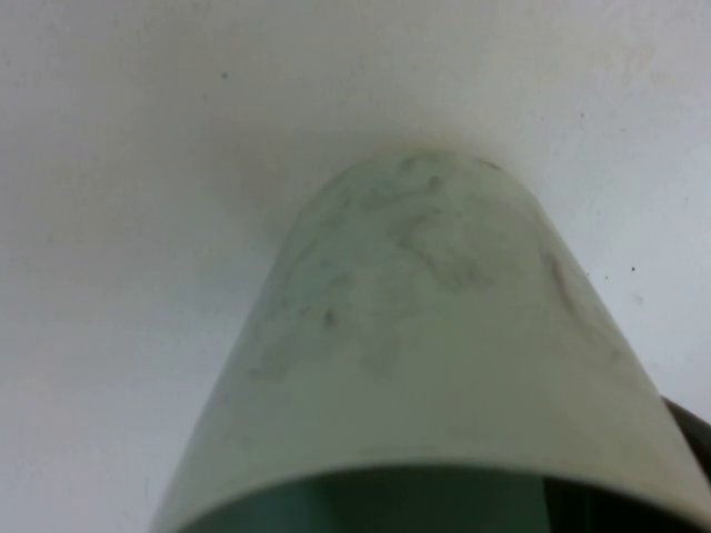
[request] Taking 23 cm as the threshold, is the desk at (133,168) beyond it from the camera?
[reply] Nope.
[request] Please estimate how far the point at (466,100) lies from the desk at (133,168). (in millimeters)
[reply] About 74 mm.
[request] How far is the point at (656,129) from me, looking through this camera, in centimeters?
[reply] It's 14.2 cm away.
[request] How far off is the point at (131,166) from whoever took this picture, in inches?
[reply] Roughly 5.9 in.
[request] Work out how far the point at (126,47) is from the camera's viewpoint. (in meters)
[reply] 0.136 m or so.
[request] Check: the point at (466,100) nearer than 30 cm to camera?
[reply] Yep.
